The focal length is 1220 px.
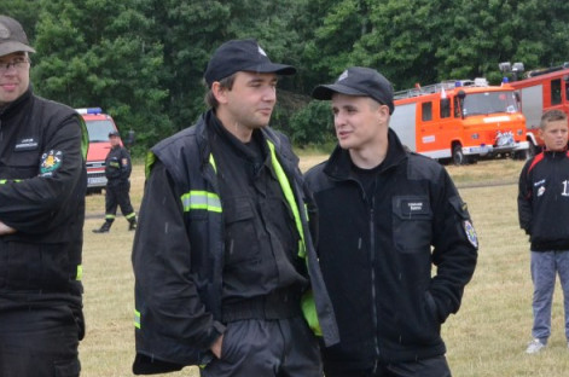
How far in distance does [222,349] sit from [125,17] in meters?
54.4

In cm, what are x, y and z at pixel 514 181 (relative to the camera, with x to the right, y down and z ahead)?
(612, -18, 3245)

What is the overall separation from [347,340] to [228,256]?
680 millimetres

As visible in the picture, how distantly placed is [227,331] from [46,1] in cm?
5824

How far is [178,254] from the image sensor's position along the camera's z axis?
4.40 meters

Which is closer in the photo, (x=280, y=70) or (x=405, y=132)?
(x=280, y=70)

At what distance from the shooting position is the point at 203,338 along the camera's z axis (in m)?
4.35

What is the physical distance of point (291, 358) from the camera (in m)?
4.58

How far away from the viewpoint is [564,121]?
10.2m

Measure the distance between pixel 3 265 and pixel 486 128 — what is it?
33.9 m

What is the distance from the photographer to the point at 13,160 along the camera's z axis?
5.11m

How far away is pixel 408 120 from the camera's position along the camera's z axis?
40275 mm

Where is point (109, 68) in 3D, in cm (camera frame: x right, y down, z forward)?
(-820, -561, 5797)

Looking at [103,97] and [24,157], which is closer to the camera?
[24,157]

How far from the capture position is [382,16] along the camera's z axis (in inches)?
2404

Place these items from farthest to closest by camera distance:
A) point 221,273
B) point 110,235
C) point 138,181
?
point 138,181 → point 110,235 → point 221,273

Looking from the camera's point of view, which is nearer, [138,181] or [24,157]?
[24,157]

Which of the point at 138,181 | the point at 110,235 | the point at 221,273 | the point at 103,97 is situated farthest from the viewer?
the point at 103,97

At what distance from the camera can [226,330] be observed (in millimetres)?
4496

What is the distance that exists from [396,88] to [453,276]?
189 ft

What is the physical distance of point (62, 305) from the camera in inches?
199

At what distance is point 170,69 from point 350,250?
182 ft

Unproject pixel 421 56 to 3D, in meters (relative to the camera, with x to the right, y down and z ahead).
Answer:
(6.89, -6.65, 61.87)
